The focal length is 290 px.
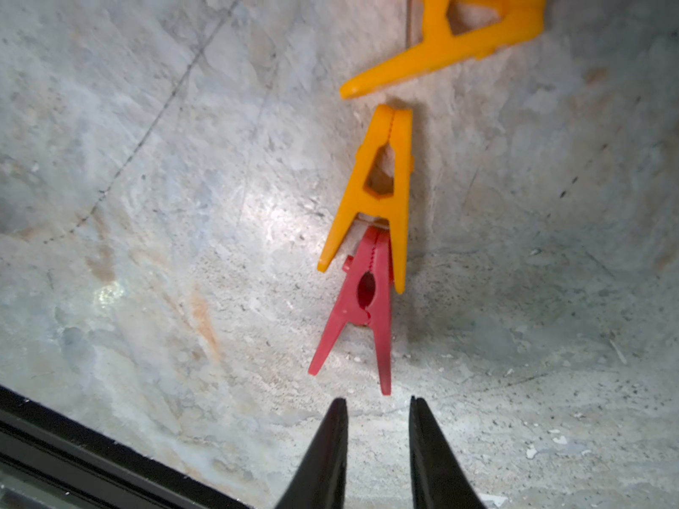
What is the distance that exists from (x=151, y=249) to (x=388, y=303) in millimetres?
88

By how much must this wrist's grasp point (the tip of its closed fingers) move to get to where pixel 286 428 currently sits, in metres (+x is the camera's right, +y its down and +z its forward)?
(-0.034, 0.024, 0.040)

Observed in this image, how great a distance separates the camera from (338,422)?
0.270 feet

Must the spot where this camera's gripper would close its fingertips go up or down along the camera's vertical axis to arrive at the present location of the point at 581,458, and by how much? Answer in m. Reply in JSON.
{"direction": "down", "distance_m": 0.028}

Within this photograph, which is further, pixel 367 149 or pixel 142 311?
pixel 142 311

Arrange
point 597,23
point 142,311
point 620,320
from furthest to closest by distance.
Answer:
point 142,311 > point 620,320 > point 597,23

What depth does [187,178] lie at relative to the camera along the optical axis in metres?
0.098

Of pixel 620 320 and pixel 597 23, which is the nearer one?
pixel 597 23

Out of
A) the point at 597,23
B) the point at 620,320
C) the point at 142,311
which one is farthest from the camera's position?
the point at 142,311

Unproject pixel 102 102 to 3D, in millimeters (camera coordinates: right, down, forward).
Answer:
(-72, -43, 95)

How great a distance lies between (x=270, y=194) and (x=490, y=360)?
0.309 feet

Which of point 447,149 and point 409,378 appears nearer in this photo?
point 447,149

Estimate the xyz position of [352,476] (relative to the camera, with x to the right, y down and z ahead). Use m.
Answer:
(0.007, 0.099, 0.138)

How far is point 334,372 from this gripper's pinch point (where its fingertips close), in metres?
0.026

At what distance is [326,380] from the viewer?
119mm

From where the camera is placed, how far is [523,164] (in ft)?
0.246

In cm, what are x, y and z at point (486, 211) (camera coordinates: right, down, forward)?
(4.4, -1.2, 8.2)

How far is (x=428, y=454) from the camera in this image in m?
0.068

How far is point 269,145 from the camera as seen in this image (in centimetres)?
8.9

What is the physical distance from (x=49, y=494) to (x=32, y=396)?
0.225 ft

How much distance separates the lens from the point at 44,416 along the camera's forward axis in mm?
167

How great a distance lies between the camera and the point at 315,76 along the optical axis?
3.10 inches

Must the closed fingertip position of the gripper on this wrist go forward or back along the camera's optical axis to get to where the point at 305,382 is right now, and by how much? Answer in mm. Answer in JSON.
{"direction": "forward", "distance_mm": 27}

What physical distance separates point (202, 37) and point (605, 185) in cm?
11.7

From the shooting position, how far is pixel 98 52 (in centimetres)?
9.0

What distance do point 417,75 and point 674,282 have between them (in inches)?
3.81
